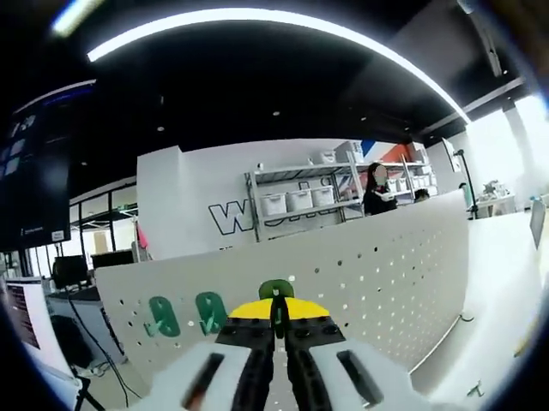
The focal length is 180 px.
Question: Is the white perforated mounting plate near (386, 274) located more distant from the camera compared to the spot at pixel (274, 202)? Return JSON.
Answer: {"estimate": false}

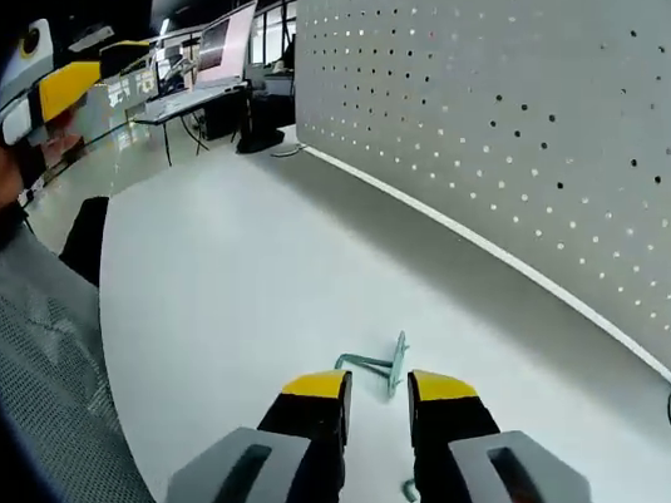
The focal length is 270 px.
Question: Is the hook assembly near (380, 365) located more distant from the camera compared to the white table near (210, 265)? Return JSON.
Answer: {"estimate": false}

